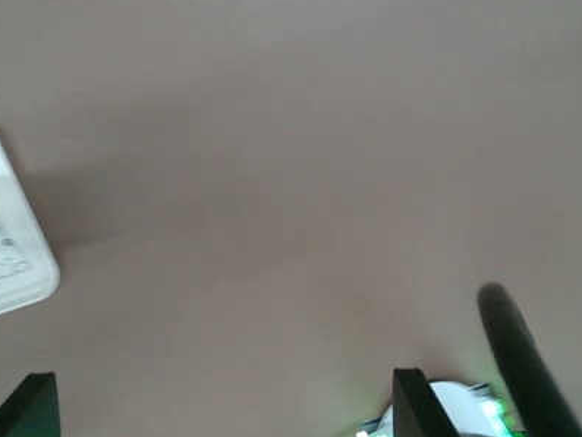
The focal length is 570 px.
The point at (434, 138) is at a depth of 0.667 metres.
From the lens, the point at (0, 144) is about 0.589 metres away.
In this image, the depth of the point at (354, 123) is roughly 0.645 metres.
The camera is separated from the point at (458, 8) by 0.615 metres.
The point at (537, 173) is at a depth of 0.705 metres.
